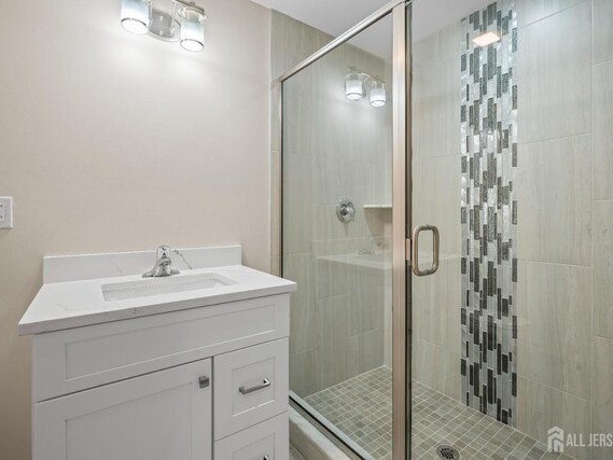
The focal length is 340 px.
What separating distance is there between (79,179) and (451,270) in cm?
151

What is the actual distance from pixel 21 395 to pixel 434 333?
1.60 meters

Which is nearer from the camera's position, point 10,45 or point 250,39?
point 10,45

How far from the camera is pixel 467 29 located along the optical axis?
48.6 inches

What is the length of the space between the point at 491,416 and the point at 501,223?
2.52ft

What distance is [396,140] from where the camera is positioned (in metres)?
1.24

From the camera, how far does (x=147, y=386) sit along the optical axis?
99 centimetres

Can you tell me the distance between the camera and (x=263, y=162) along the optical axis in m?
1.87

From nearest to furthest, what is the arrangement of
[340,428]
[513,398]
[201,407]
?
[201,407] < [513,398] < [340,428]

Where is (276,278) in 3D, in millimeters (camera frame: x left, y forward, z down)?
(119, 1362, 193)

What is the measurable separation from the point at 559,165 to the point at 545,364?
2.32ft

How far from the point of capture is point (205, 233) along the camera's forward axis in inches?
65.8

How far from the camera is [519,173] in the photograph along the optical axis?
46.7 inches

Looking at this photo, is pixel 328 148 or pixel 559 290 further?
pixel 328 148

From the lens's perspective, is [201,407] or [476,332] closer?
[201,407]

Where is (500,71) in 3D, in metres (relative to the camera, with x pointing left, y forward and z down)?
(-0.70, 1.20, -0.57)

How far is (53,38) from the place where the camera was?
4.36ft

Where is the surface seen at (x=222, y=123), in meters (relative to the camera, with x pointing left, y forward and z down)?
(0.42, 1.72, -0.54)

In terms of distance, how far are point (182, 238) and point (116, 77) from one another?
727mm

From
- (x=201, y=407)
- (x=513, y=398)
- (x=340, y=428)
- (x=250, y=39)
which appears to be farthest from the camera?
(x=250, y=39)

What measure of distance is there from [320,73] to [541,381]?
1.61 metres

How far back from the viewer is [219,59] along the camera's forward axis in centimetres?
170

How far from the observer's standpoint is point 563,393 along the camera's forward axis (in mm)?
1164
